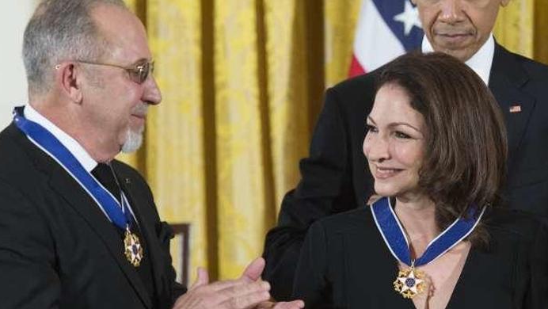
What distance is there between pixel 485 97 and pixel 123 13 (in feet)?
2.84

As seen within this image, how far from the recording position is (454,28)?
5.19m

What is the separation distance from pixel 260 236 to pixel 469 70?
3.65 meters

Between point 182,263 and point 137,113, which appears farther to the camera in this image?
point 182,263

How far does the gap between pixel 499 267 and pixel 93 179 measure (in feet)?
3.04

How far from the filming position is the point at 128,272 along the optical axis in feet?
14.3

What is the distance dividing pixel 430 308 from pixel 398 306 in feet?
0.24

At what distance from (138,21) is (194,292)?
701 millimetres

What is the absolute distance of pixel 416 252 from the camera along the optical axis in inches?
173

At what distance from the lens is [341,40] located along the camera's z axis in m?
7.85

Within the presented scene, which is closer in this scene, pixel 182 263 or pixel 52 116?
pixel 52 116

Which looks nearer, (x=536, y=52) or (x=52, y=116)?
(x=52, y=116)

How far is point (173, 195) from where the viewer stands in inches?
315

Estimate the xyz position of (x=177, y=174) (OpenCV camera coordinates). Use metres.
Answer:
(-0.39, 0.08, 8.03)

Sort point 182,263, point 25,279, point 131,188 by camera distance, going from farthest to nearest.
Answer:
point 182,263
point 131,188
point 25,279

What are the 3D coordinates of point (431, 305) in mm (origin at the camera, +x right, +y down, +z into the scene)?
(347, 331, 4310)

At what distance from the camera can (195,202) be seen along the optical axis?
8.01 metres

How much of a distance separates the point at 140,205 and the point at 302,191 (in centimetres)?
56

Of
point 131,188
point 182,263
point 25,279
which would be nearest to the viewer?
point 25,279

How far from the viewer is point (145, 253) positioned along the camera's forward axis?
464 cm

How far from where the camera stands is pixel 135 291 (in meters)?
4.36

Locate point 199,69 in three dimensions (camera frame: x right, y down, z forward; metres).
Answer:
(-0.30, -0.35, 7.97)

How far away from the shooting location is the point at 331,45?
7841 millimetres
